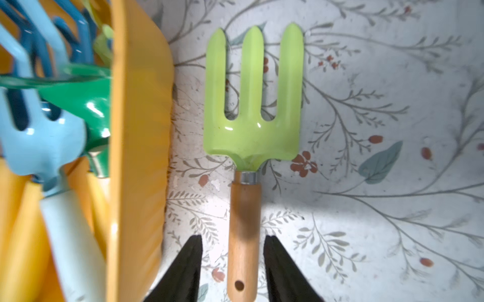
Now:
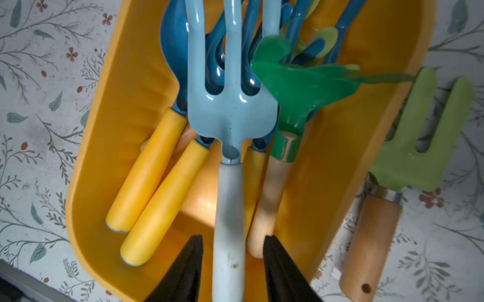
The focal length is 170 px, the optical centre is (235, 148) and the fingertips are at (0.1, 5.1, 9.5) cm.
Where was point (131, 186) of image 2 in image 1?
out of view
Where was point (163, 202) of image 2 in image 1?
[19, 247]
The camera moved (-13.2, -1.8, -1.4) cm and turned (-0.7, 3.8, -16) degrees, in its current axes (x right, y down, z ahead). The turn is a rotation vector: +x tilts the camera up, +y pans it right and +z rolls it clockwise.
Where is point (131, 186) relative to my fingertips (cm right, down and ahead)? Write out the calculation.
Same point in image 1: out of view, so can't triangulate
Estimated depth ≈ 13.4 cm
Right of the camera ≈ -8.1 cm
Down from the camera ≈ 2.8 cm
Offset = (right, down, depth) − fingertips = (-8.1, 2.8, 13.4) − (0.1, 5.1, 9.5) = (-8.2, -2.3, 3.9) cm
Would the fingertips close on that exact spot? no
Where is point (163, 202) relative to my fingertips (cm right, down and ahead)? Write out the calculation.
Same point in image 1: (19, 247)
Lens distortion: small
Without the rotation = (19, 247) rotated by (0.7, -3.8, 16) degrees = (-33, 183)
Disparity in x = -33 − 163 = -196 px
Pixels from centre = -33 − 235 = -268 px
Depth = (focal length × move right − pixels from centre × move ahead) / disparity = (170 × (-13.2) − (-268) × (-1.4)) / (-196) = (-2244 − 375.2) / (-196) = -2619.2 / (-196) = 13.4 cm
Right of the camera ≈ -5.7 cm
Down from the camera ≈ 4.0 cm
Offset = (right, down, depth) − fingertips = (-5.7, 4.0, 13.4) − (0.1, 5.1, 9.5) = (-5.8, -1.1, 3.9) cm
Would the fingertips close on that exact spot? no
